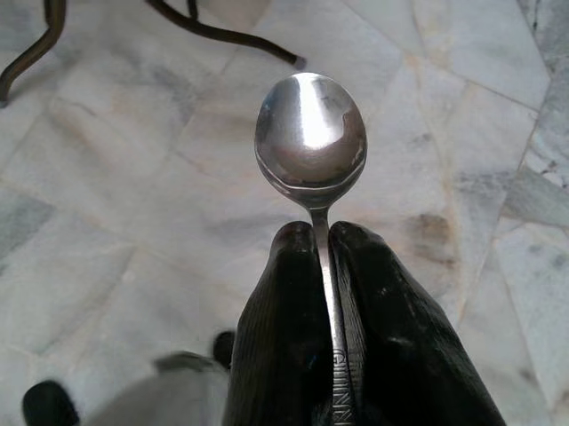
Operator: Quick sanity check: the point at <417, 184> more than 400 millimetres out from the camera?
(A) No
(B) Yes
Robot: (B) Yes
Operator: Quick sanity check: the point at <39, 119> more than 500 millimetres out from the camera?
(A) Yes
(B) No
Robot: (A) Yes
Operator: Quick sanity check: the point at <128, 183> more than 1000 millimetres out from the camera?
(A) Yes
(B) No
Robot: (B) No
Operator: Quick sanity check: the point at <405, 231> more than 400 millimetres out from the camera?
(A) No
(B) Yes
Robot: (B) Yes
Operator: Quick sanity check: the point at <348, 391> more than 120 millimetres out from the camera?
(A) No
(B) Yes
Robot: (A) No
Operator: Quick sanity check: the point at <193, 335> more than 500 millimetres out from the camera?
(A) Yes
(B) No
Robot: (A) Yes
